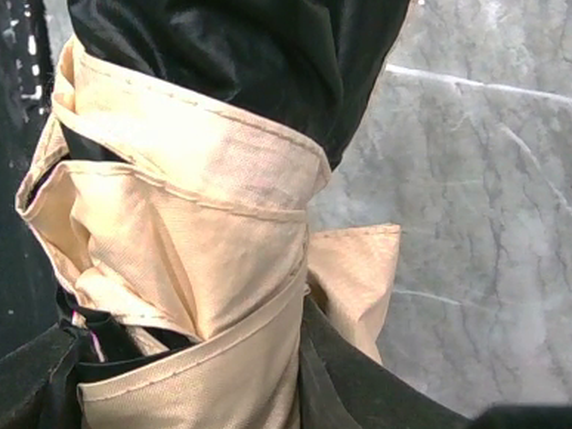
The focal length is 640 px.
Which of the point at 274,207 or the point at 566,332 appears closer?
the point at 274,207

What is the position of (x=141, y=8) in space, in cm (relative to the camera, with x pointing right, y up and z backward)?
(-2.0, 2.8, -8.6)

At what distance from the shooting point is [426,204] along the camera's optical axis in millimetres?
233

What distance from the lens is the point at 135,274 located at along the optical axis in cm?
8.7

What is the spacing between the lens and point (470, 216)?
9.04 inches

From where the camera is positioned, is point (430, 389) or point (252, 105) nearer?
point (252, 105)

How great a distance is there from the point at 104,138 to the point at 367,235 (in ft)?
0.197

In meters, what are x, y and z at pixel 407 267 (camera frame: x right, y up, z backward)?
(0.043, -0.019, -0.236)

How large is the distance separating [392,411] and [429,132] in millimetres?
165

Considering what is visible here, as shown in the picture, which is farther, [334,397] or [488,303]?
[488,303]

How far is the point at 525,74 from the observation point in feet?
0.727

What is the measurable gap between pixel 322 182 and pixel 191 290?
1.03 inches

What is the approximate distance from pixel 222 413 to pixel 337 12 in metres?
0.062

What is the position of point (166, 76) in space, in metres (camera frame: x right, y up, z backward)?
(-0.016, 0.019, -0.086)

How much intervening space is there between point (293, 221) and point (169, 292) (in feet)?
0.067

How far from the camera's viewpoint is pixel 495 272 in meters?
0.230

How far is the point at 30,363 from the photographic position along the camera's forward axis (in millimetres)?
93

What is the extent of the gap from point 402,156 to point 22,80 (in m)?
0.159

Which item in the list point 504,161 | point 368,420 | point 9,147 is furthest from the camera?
point 9,147

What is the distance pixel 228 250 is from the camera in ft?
0.286

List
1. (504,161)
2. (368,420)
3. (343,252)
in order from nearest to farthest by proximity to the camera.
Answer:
(368,420)
(343,252)
(504,161)

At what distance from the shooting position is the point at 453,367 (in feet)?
0.774

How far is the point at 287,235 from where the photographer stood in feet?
0.304
